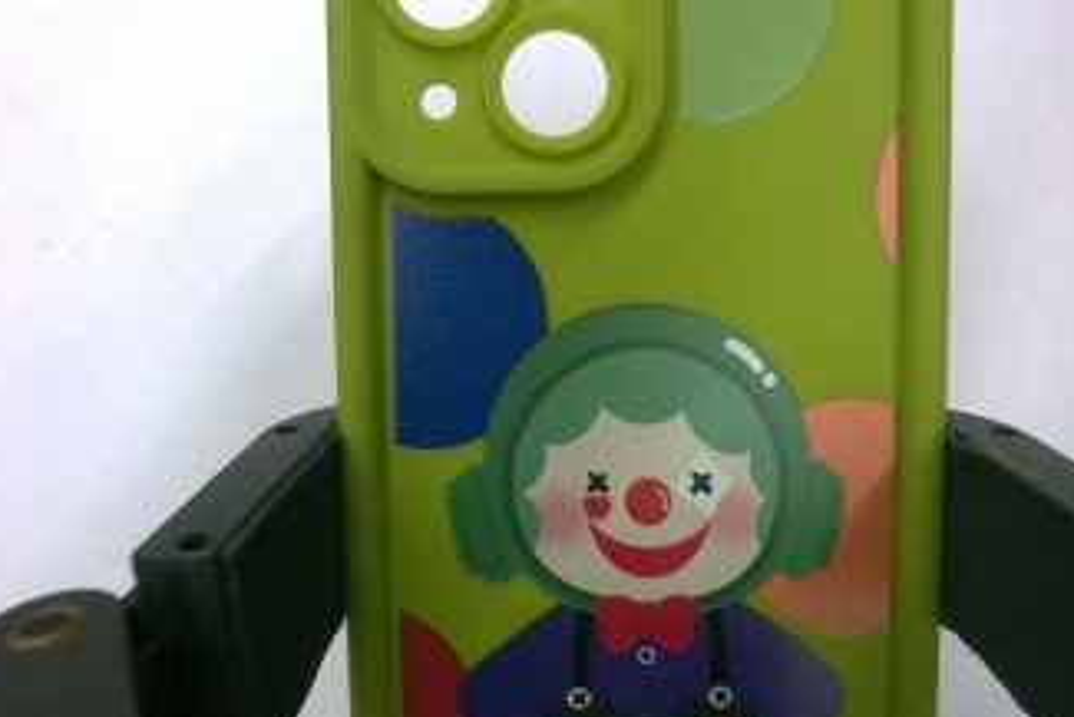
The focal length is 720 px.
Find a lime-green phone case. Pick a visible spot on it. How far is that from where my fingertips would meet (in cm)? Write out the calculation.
Where the fingertips would meet: at (636, 444), depth ≈ 11.4 cm
Lime-green phone case: at (639, 173), depth ≈ 7.9 cm
Forward = object depth - fingertip depth = 7.9 - 11.4 = -3.5 cm
Right of the fingertips ≈ -0.3 cm
Down from the fingertips ≈ -3.2 cm
Total distance = sqrt(forward^2 + right^2 + down^2) = sqrt((-3.5)^2 + (-0.3)^2 + (-3.2)^2) = 4.8 cm
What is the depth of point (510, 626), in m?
0.08
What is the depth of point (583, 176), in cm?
7.7
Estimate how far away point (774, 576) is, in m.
0.08
